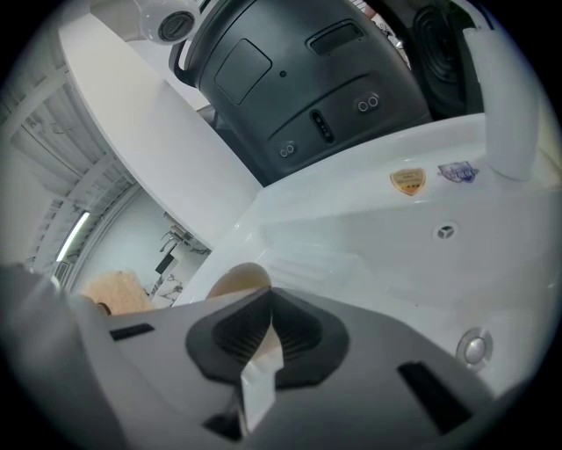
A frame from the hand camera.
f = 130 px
How far does pixel (x=277, y=228) lie from the point of view of this shot?
[A] 242 mm [B] 138 mm
-> [A]
How far away does pixel (x=151, y=243) sit from the point where this was shot?
[A] 5395 mm [B] 2472 mm
-> [B]
Pixel (x=294, y=133) is how far from the camera?
[A] 150 mm [B] 614 mm [C] 304 mm
-> [C]
What's the distance from my viewpoint to pixel (x=248, y=128)?
[A] 348 mm [B] 554 mm
-> [A]
